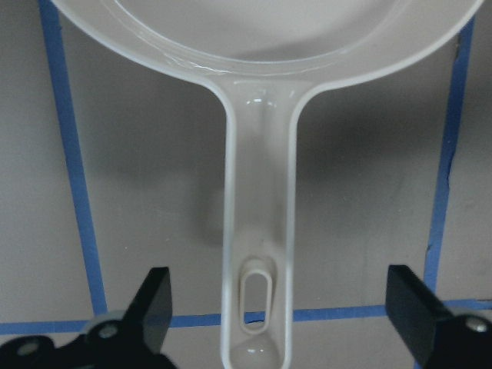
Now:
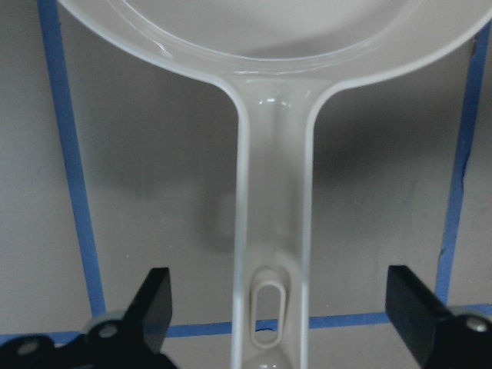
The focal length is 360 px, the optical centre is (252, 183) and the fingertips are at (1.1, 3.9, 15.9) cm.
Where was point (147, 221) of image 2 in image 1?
[145, 215]
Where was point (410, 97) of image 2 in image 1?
[395, 97]
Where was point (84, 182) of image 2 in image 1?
[85, 177]
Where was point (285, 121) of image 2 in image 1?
[271, 120]
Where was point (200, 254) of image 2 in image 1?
[194, 246]
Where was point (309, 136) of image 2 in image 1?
[292, 134]
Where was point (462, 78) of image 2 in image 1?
[446, 80]
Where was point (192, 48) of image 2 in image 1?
[186, 51]
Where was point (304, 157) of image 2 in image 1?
[287, 154]
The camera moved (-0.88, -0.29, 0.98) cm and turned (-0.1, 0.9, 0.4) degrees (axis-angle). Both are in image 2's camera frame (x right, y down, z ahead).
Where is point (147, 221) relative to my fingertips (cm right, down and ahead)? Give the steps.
In image 1: (145, 215)
Lens distortion: small
Without the rotation = (145, 215) rotated by (0.1, -0.9, -0.4) degrees = (139, 215)
Parallax in x = 139 - 147 = -8 px, too small to triangulate
Depth by eye ≈ 22.4 cm
Right of the camera = (x - centre x) · depth / focal length = (147 - 252) · 22.4 / 360 = -6.5 cm
Down from the camera = (y - centre y) · depth / focal length = (221 - 183) · 22.4 / 360 = 2.4 cm
Offset = (right, down, depth) - fingertips = (-6.5, 2.4, 22.4) - (1.1, 3.9, 15.9) = (-7.6, -1.5, 6.5) cm
Between the fingers? no
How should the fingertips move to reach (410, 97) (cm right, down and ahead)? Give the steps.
In image 1: (395, 97)
Lens distortion: small
Without the rotation = (395, 97) rotated by (0.1, -0.9, -0.4) degrees = (388, 96)
Parallax in x = 388 - 410 = -22 px
Pixels from centre = 388 - 252 = 136 px
Depth = (focal length · move right - pixels from centre · move ahead) / parallax = (360 · (-0.88) - 136 · 0.98) / (-22) = (-316.8 - 133.28) / (-22) = -450.08 / (-22) = 20.5 cm
Right of the camera = (x - centre x) · depth / focal length = (410 - 252) · 20.5 / 360 = 9.0 cm
Down from the camera = (y - centre y) · depth / focal length = (97 - 183) · 20.5 / 360 = -4.9 cm
Offset = (right, down, depth) - fingertips = (9.0, -4.9, 20.5) - (1.1, 3.9, 15.9) = (7.9, -8.8, 4.6) cm
Between the fingers? no
